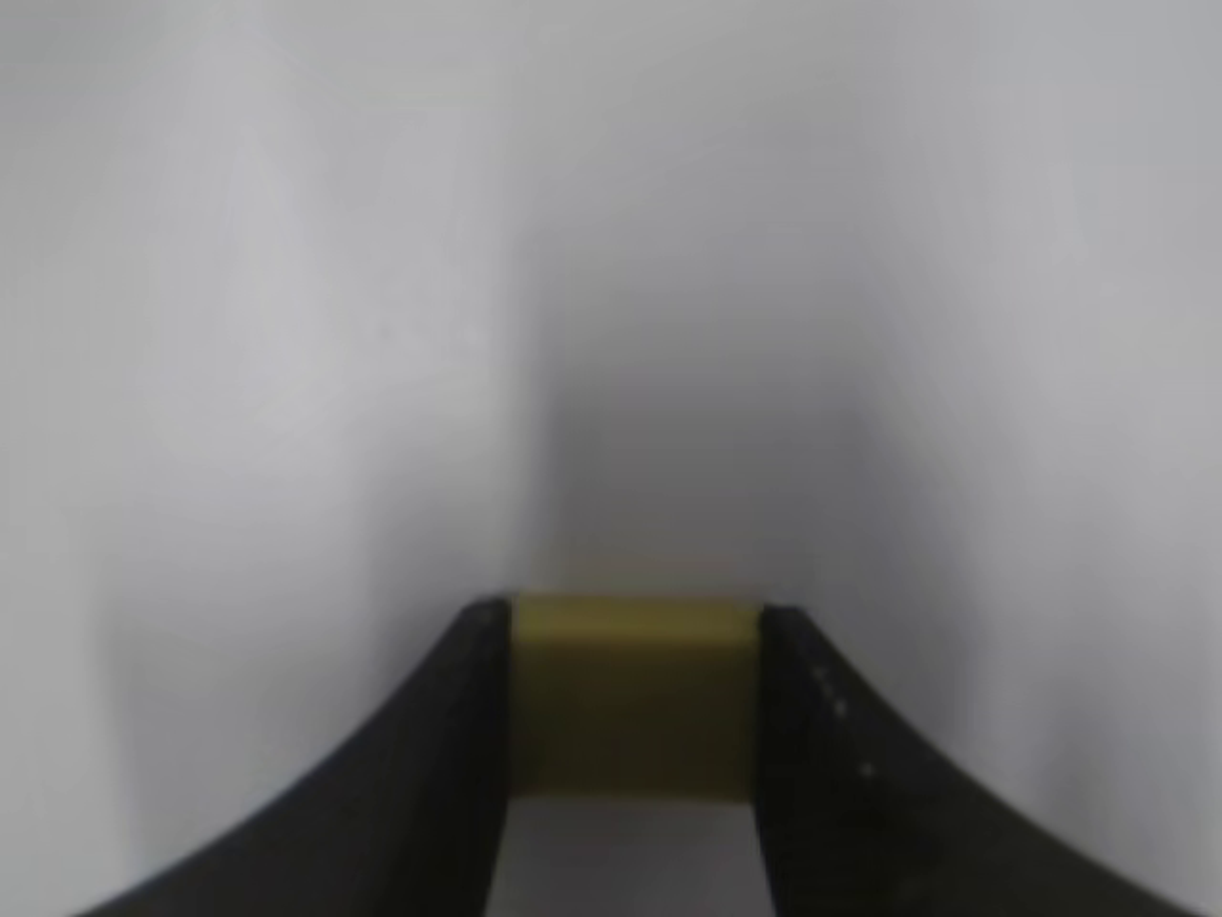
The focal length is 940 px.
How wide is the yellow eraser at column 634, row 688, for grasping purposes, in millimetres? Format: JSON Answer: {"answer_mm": 28}
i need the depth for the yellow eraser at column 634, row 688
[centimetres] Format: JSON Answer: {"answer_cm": 11.0}
